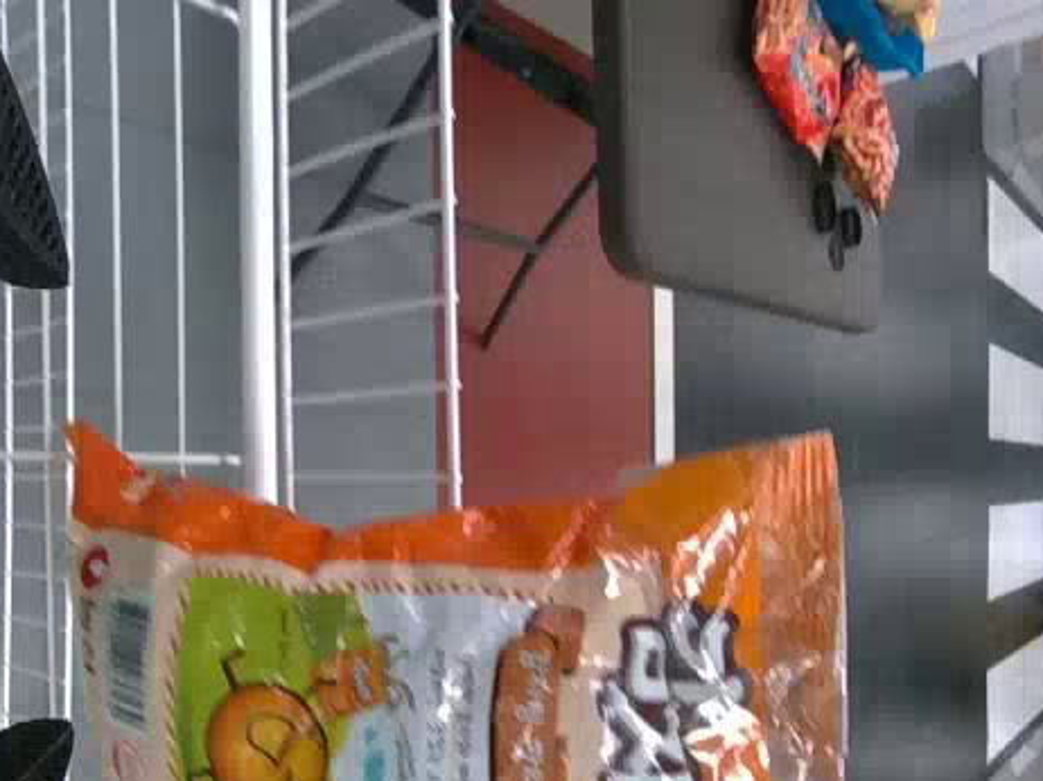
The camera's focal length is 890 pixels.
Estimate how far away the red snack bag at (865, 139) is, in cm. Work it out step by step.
Real span ~ 17.8 cm
Opposite edges: (865, 64), (865, 202)
Span in the image = 202 - 64 = 138 px
Distance = focal length * real span / span in the image = 890 * 17.8 / 138 = 114.8 cm
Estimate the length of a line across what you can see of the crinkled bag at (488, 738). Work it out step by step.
Real span ~ 18.1 cm
Opposite edges: (103, 734), (843, 743)
Span in the image = sqrt((843 - 103)**2 + (743 - 734)**2) = 740 px
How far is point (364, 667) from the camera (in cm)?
20.4
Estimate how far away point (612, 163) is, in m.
0.86
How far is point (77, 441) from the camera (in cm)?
27.3
